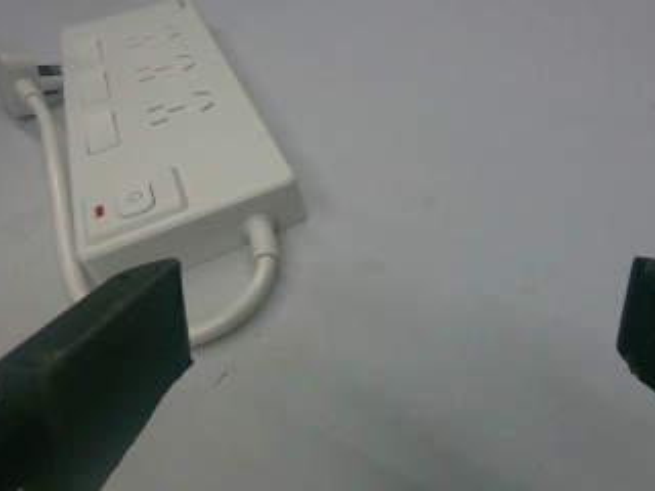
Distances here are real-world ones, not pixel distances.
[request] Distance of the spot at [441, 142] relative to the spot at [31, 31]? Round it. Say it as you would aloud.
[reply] fifteen inches
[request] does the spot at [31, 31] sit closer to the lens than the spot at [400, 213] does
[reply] nope
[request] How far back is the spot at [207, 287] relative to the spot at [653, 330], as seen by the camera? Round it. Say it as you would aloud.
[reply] four inches
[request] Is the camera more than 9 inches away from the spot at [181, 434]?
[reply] nope
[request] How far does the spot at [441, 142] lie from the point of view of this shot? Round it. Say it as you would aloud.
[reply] nine inches
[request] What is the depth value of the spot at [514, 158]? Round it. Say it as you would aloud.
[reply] eight inches
